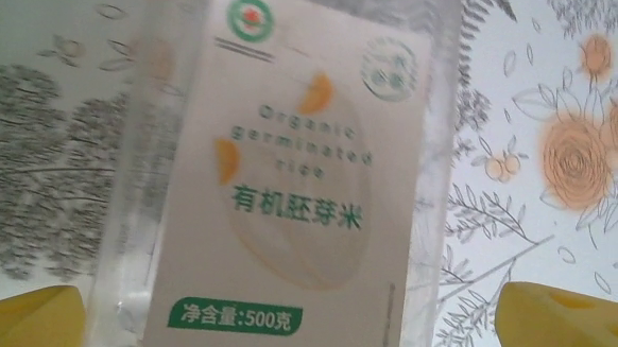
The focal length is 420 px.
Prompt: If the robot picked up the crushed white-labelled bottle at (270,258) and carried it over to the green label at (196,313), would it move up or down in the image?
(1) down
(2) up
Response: 1

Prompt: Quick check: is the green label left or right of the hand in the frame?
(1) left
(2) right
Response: 1

